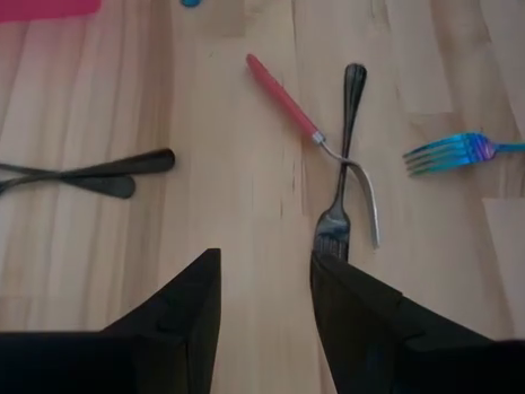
Input: Suppose the wrist-camera picture is spun 180 degrees. Of the blue-cyan fork at (466, 148) or the red-handled fork at (265, 79), which ends up closer to the image's top?
Output: The blue-cyan fork
Input: Should someone who says the blue-cyan fork at (466, 148) appears right of the gripper in the wrist camera view be corrected?
Output: No
Input: If the red-handled fork at (265, 79) were slid straight toward the blue-cyan fork at (466, 148), would it move left or right across the image?
Output: Right
